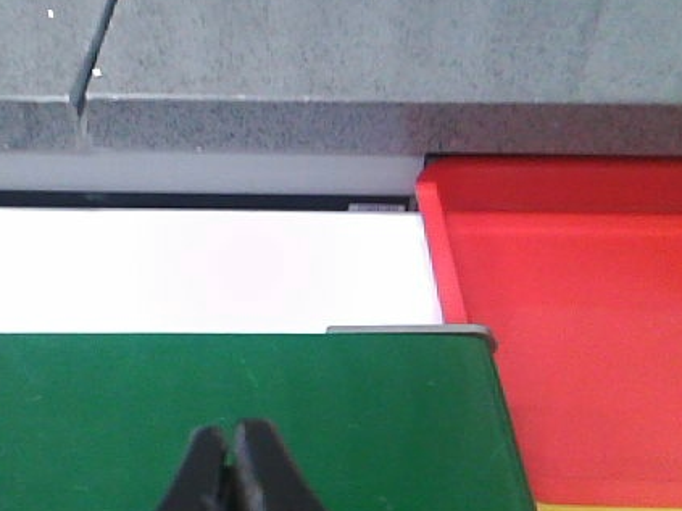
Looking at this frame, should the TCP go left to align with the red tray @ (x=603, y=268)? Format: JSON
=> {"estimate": false}
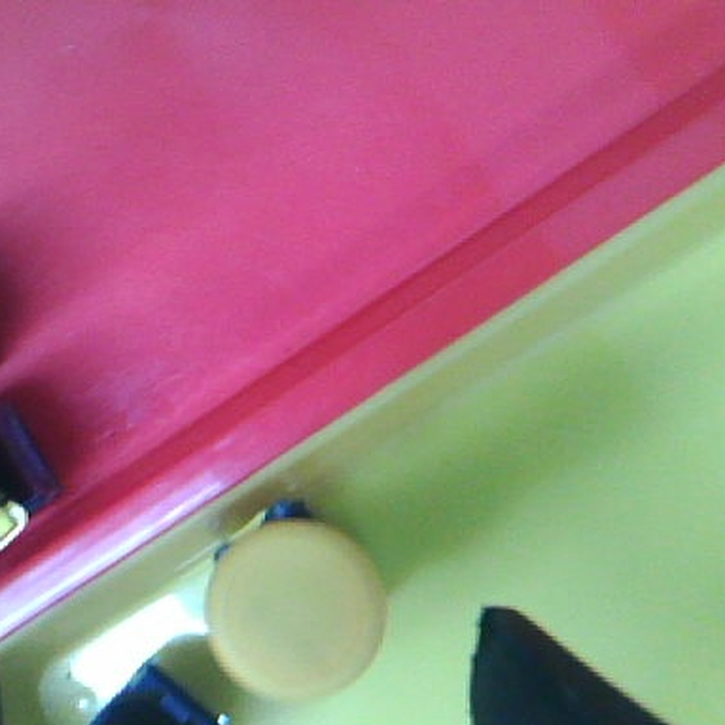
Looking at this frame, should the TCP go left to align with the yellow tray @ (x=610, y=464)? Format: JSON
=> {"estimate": false}
